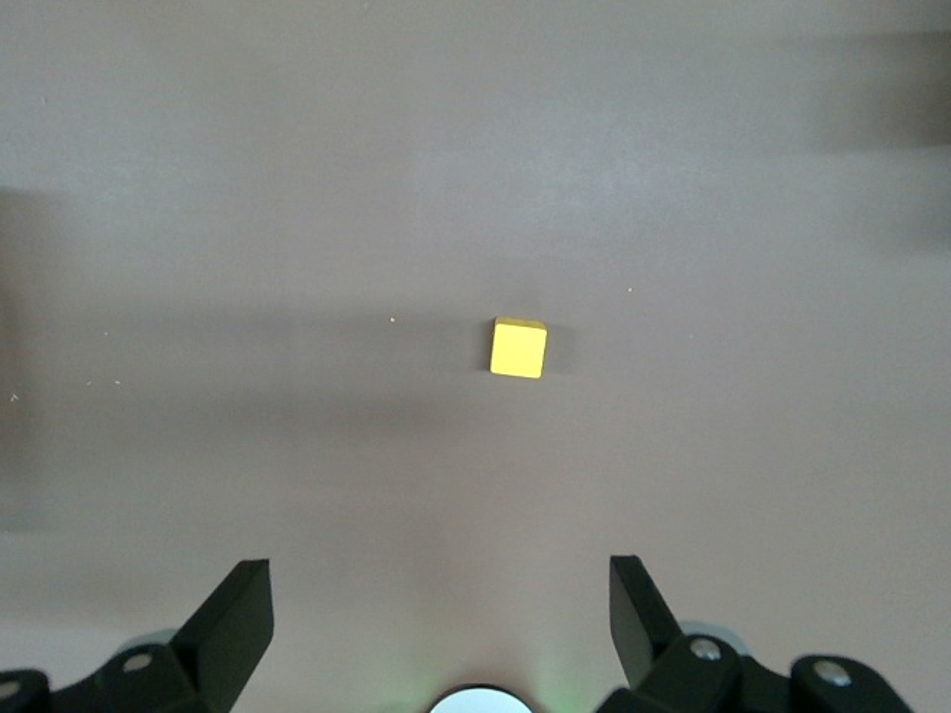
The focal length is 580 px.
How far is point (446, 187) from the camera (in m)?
0.568
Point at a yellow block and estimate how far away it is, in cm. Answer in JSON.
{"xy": [520, 340], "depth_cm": 55.6}
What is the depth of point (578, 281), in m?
0.585
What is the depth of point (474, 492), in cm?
63.9
